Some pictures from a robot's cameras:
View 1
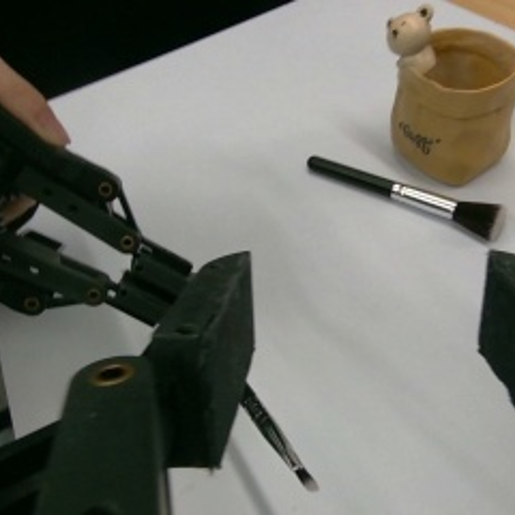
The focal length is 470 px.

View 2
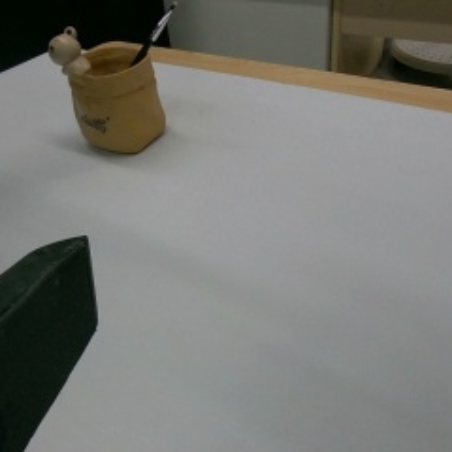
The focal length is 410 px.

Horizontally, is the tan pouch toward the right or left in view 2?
left
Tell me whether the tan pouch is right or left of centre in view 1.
right
